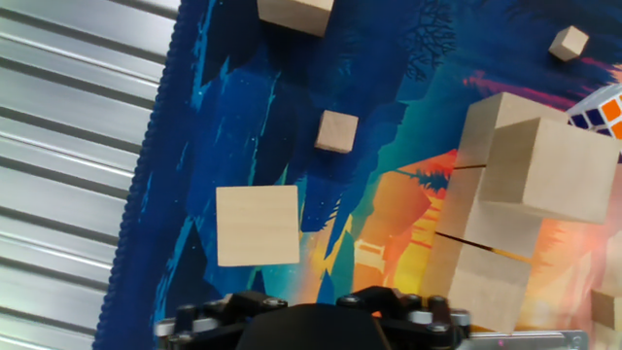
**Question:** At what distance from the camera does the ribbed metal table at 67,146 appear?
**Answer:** 374 mm.

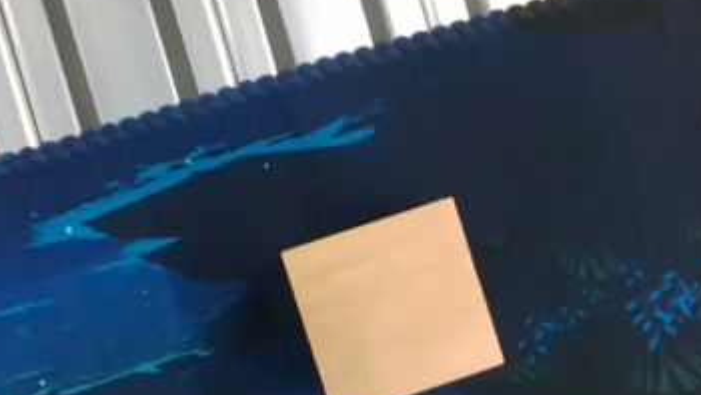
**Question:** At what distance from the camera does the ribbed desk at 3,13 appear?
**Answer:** 358 mm.

